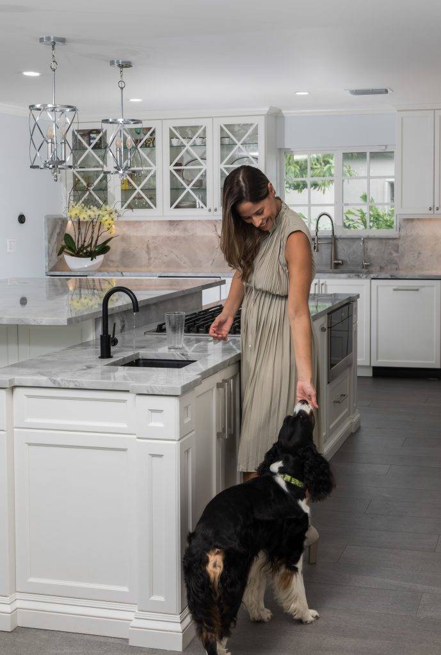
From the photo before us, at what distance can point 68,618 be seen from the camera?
259cm

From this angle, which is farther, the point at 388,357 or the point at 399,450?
the point at 388,357

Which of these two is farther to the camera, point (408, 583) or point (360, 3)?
point (360, 3)

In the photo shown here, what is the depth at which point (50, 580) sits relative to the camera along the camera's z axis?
8.57ft

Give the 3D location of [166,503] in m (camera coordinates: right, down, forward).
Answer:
(-0.17, 0.55, 2.45)

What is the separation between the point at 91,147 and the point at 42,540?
5554mm

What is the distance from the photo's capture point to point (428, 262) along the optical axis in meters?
7.30

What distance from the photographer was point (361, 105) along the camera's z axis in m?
7.04

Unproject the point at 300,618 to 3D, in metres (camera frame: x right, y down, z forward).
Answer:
(0.27, 0.97, 2.61)

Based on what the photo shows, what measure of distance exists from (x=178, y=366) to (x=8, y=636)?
1117 millimetres

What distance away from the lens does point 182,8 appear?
12.5 ft

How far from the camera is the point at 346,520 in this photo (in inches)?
142

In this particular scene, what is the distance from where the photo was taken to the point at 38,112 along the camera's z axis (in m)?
7.38

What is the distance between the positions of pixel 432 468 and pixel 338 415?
68 cm

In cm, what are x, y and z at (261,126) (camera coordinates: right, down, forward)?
(37, -182, 709)

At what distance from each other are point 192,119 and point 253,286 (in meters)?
4.75

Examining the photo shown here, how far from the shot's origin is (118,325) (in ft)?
12.3

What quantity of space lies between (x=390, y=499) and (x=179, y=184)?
431 cm

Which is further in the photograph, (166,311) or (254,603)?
(166,311)

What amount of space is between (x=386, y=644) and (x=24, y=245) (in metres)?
5.66

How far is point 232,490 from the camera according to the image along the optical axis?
2385 mm

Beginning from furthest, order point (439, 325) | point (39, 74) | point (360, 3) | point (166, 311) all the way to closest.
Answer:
point (439, 325) → point (39, 74) → point (166, 311) → point (360, 3)

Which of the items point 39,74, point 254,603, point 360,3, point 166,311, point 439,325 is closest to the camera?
point 254,603
